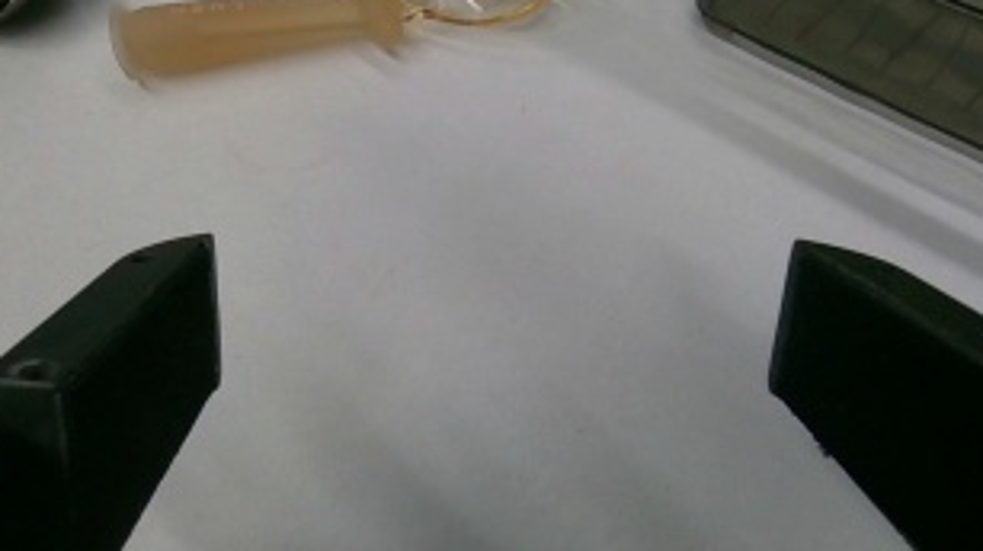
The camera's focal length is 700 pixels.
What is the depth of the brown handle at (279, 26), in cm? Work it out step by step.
Actual size ≈ 7.8 cm
Opposite edges: (117, 46), (400, 12)
Size in pixels = √((400 − 117)² + (46 − 12)²) = 285 px
Distance from the camera = focal length × actual size ÷ size in pixels = 700 × 7.8 ÷ 285 = 19.2 cm
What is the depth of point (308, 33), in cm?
19.5
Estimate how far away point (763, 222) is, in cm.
15.4
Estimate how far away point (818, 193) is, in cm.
15.7
